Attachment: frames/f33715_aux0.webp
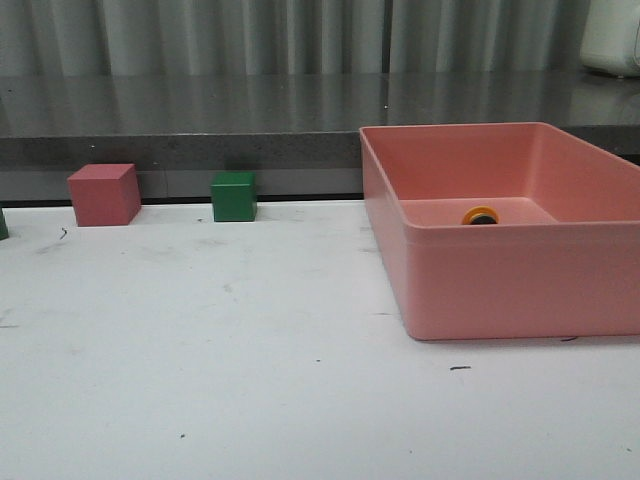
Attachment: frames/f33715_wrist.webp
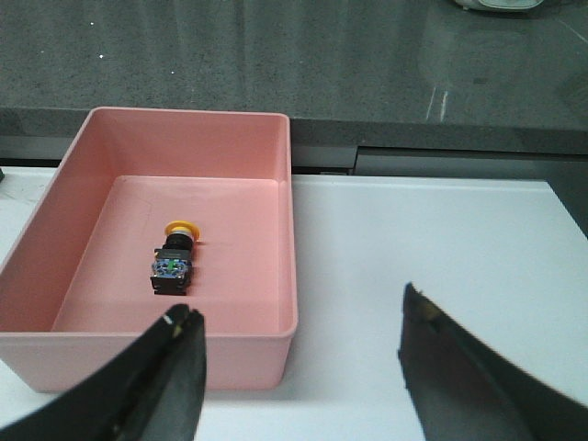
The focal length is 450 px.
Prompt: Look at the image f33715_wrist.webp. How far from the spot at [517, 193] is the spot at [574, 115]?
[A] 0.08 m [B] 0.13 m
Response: [B] 0.13 m

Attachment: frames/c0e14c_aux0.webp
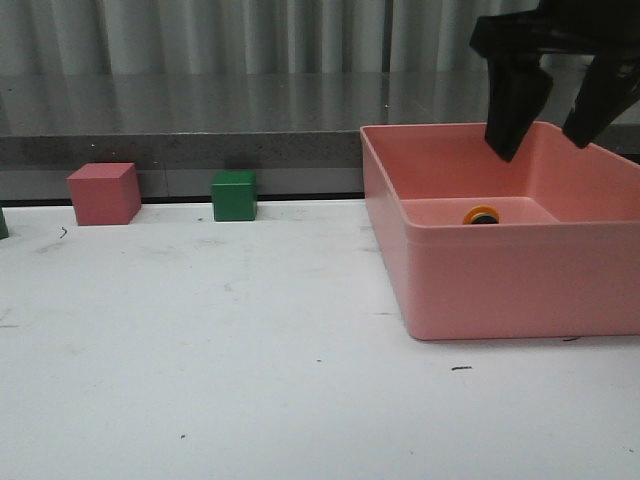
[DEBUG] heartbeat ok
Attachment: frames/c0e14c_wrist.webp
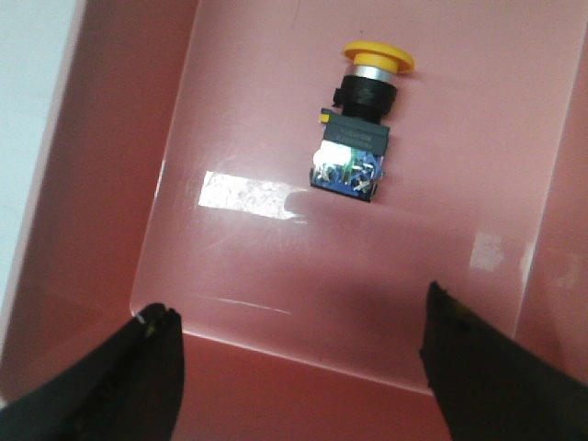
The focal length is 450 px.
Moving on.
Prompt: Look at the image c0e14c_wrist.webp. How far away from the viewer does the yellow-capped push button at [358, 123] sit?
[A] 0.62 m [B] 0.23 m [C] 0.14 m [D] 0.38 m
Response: [B] 0.23 m

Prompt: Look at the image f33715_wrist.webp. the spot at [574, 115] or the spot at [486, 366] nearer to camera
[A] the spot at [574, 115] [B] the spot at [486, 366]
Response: [B] the spot at [486, 366]

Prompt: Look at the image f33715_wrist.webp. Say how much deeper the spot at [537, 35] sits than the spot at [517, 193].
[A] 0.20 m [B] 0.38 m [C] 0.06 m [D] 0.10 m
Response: [A] 0.20 m

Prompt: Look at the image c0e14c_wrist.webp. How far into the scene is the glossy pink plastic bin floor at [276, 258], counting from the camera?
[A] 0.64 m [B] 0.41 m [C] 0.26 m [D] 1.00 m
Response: [C] 0.26 m

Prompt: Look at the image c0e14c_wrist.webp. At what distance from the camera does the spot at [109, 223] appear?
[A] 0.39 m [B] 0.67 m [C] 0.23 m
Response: [C] 0.23 m

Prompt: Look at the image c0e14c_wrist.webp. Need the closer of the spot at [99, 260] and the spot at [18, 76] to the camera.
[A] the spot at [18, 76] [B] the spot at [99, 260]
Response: [B] the spot at [99, 260]

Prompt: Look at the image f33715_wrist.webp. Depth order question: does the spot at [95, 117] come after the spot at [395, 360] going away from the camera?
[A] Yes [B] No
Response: [A] Yes

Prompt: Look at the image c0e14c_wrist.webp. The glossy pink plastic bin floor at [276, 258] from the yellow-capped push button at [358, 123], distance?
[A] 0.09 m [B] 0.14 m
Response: [A] 0.09 m

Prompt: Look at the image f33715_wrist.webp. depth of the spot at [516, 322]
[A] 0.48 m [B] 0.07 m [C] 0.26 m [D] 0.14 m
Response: [A] 0.48 m

